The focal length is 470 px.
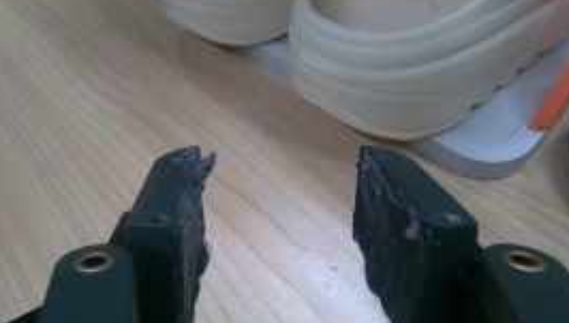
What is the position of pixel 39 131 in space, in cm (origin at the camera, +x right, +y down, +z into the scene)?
(-14.2, -1.7, 25.6)

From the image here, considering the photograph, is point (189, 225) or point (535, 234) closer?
point (189, 225)

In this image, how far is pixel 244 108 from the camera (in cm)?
25.0

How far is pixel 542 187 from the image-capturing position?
0.205 metres

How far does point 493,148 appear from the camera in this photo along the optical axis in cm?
20.4

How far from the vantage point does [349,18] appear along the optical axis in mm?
217

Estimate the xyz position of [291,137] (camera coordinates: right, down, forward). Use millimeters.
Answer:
(3, -12, 234)

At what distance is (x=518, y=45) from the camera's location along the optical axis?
19.9cm

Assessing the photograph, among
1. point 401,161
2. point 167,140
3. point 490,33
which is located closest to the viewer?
point 401,161

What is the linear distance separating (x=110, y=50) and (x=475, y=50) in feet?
0.717

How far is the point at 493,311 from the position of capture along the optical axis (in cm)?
6.8

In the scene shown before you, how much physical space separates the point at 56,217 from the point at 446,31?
19.1cm

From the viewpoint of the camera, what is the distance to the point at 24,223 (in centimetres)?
21.9

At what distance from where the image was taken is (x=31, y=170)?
23.9 centimetres

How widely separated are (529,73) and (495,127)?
0.126 feet

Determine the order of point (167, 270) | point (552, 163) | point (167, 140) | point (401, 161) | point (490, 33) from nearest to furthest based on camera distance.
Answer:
1. point (167, 270)
2. point (401, 161)
3. point (490, 33)
4. point (552, 163)
5. point (167, 140)

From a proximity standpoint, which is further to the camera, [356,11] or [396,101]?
[356,11]

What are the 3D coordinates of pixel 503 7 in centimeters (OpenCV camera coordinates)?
(8.2, -5.8, 18.3)

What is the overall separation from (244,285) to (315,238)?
3.6 cm

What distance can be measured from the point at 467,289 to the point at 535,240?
0.444 feet

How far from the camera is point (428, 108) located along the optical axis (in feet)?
0.629

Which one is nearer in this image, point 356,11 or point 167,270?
point 167,270

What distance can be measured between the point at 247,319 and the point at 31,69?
22.4cm
